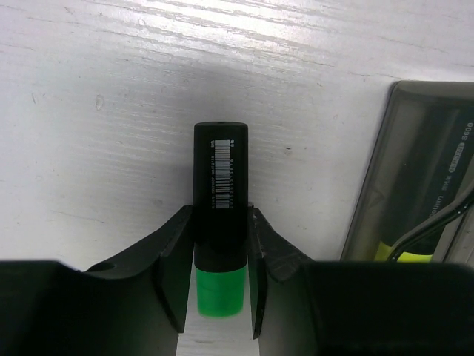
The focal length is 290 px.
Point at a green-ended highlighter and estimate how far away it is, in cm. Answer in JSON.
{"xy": [221, 148], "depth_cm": 12.8}
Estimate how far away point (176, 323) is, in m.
0.10
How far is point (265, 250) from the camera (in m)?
0.09
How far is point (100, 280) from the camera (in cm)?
4.4
